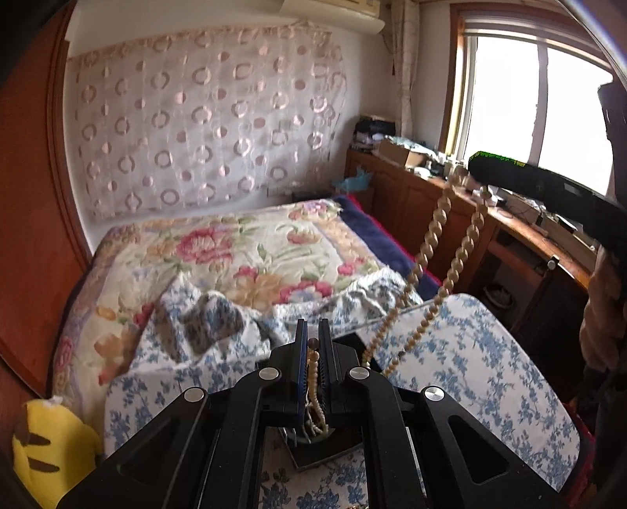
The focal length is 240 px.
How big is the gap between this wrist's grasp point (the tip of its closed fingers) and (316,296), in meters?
0.67

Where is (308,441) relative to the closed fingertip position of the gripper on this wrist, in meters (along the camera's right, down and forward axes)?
(-0.004, 0.150, 0.075)

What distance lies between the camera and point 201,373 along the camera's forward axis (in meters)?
0.28

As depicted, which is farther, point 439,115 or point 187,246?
point 439,115

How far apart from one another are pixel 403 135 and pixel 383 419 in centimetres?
220.3

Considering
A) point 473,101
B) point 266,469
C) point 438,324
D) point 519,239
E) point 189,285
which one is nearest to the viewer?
point 266,469

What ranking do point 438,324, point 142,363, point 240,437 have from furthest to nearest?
point 142,363, point 438,324, point 240,437

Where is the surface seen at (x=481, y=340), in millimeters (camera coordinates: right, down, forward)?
(304, 134, 343)

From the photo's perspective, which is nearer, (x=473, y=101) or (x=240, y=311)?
(x=240, y=311)

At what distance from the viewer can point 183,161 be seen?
155.3 cm

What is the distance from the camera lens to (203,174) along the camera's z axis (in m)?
1.69

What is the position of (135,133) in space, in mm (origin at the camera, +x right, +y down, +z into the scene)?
(-1337, -1001, 1229)

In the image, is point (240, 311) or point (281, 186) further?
point (281, 186)

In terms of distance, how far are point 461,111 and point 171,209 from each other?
251.6 cm

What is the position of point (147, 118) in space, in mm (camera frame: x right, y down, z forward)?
(-1227, -1096, 1216)

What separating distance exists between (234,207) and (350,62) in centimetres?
168.8

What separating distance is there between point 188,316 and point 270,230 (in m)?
0.64

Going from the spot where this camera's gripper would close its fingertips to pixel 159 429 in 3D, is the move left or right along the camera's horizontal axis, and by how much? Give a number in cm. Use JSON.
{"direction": "left", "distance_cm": 4.4}

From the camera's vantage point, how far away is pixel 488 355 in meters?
0.32

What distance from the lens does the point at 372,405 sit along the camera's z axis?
6.3 cm

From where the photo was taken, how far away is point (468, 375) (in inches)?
11.39

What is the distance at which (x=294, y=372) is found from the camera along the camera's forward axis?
83 mm

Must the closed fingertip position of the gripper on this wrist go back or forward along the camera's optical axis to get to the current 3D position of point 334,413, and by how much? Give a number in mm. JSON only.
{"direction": "back", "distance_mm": 65}

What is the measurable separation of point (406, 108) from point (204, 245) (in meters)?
1.91

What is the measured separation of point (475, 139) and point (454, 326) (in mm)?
1855

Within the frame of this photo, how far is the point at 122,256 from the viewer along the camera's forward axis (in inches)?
32.69

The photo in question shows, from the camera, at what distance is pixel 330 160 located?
204.6 cm
